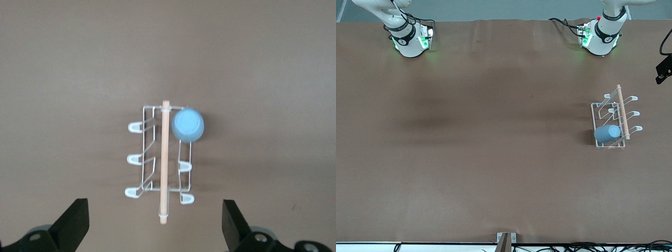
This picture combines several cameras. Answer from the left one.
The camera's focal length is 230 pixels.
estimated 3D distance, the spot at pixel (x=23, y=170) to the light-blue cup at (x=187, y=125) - 505 millimetres
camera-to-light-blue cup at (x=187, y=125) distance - 475 millimetres
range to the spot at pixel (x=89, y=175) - 645 millimetres
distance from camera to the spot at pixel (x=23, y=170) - 650 millimetres
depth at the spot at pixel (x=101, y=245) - 662 millimetres
